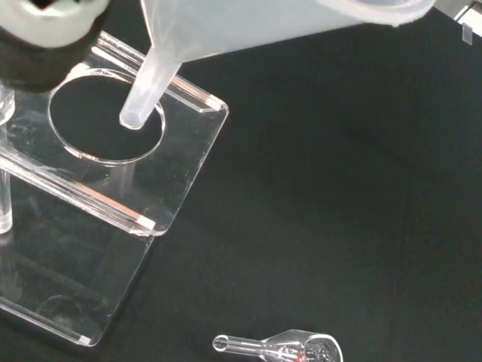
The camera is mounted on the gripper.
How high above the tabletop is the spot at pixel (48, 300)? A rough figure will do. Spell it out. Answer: Zero inches.
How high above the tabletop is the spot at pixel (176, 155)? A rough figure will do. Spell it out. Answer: Seven inches.
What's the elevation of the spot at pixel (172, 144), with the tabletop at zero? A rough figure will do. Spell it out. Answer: Seven inches.
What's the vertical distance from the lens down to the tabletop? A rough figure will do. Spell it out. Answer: Fourteen inches.
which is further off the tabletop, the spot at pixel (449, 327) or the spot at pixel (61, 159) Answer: The spot at pixel (61, 159).
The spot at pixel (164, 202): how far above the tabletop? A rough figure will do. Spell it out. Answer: Seven inches.
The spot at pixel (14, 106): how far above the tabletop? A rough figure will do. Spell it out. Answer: Seven inches.
